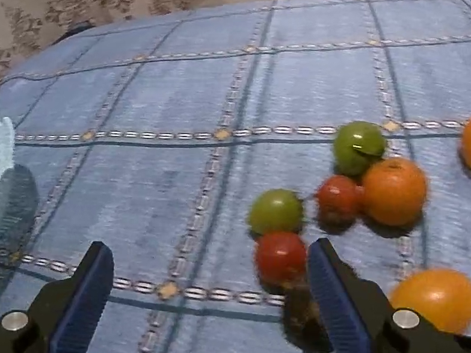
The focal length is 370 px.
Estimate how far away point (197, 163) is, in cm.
26.5
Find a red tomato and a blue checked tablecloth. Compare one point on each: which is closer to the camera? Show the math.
Red tomato: at (280, 258), depth ≈ 17.0 cm
Blue checked tablecloth: at (214, 91), depth ≈ 32.4 cm
Comparison: 17.0 < 32.4
Closer: red tomato
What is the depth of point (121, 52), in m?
0.443
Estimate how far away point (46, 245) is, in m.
0.236
